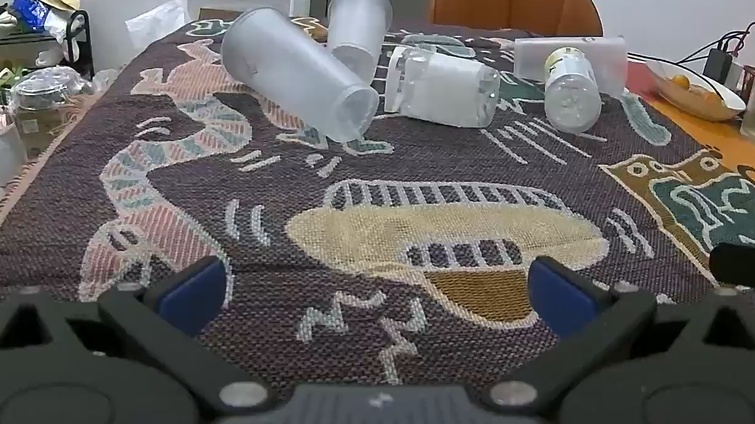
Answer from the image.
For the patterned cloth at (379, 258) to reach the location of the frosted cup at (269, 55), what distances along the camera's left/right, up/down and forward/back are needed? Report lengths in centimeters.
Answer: Left: 9.7 centimetres, up: 14.9 centimetres and forward: 12.1 centimetres
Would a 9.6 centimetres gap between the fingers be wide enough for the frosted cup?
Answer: Yes
